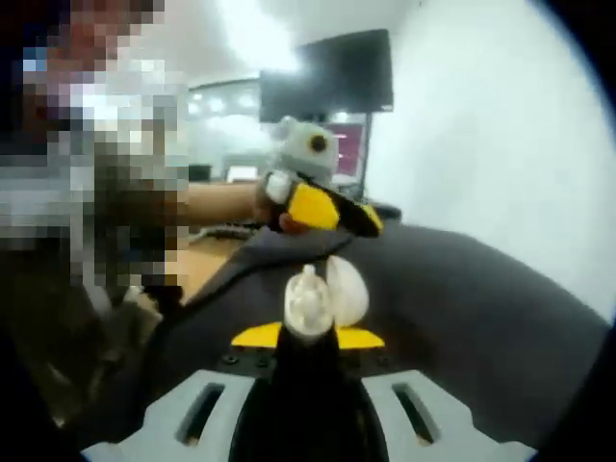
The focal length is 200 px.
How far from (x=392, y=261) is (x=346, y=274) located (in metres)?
0.213

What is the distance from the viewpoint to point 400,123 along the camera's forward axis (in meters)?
1.204

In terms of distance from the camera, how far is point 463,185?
642 millimetres

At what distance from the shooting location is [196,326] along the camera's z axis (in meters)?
0.123

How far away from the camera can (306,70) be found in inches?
26.38

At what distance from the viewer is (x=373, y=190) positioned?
1918mm

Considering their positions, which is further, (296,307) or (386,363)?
(296,307)

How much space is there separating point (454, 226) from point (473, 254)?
0.421 metres

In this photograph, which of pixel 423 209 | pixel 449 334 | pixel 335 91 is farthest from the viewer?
pixel 423 209

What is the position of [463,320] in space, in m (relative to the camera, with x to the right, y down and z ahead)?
(0.154, 0.088, 0.144)

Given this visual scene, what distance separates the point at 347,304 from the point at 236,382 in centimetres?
7.3

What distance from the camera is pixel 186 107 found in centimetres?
219.8

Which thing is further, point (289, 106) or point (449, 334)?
point (289, 106)

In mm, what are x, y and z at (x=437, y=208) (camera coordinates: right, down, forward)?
(635, -118, 854)

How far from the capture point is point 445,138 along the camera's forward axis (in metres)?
0.731

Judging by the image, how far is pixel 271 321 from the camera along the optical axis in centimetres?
14.6
